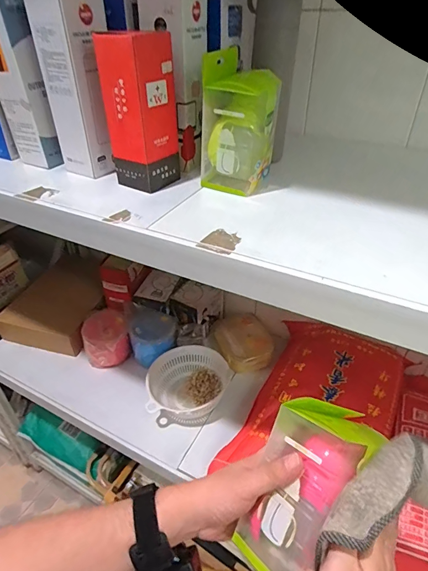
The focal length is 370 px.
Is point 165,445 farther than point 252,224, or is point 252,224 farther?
point 165,445

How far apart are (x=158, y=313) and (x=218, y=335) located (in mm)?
182

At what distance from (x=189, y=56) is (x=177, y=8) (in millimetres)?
55

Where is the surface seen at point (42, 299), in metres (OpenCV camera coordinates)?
(-0.541, 0.045, 1.160)

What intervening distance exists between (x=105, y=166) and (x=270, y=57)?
0.983 ft

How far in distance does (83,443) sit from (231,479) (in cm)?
97.4

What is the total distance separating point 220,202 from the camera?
515mm

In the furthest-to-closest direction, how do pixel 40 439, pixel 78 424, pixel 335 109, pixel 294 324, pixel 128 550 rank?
pixel 40 439
pixel 294 324
pixel 78 424
pixel 335 109
pixel 128 550

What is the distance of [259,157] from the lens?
0.529m

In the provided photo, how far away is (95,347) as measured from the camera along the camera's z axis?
37.14 inches

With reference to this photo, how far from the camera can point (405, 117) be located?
669 mm

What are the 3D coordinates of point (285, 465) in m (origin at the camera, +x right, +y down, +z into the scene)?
(0.062, 0.157, 0.320)

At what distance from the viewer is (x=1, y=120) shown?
0.598m

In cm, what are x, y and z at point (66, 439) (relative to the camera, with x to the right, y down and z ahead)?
(-46.9, 48.7, 116.4)

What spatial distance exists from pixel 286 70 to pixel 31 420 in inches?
47.57

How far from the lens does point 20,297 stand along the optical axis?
3.716ft

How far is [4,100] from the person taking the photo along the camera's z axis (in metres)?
0.583

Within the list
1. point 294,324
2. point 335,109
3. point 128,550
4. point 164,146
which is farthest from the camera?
point 294,324

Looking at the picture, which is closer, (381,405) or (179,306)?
(381,405)

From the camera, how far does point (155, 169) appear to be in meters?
0.524

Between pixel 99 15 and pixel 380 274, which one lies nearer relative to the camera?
pixel 380 274

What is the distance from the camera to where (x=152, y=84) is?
46.9 cm
